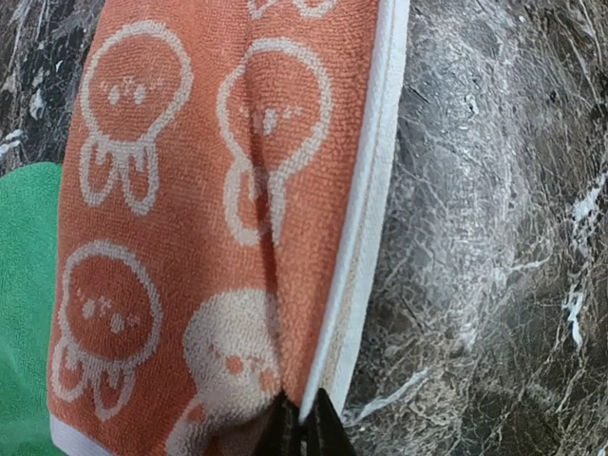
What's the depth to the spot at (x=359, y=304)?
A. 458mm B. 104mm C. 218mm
B.

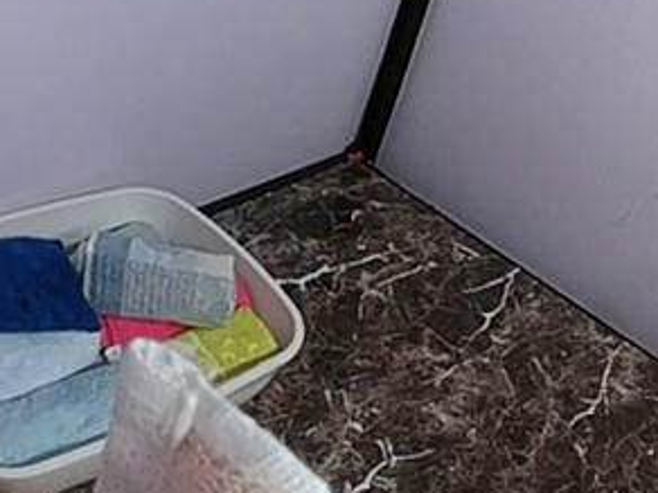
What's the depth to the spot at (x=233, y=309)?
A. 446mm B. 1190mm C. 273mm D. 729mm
D.

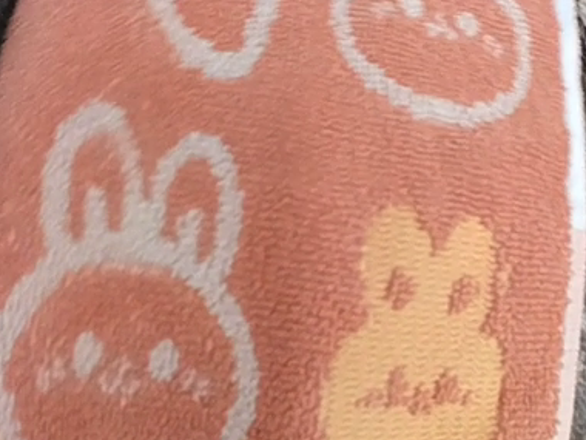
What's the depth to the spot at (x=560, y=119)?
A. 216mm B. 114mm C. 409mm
B.

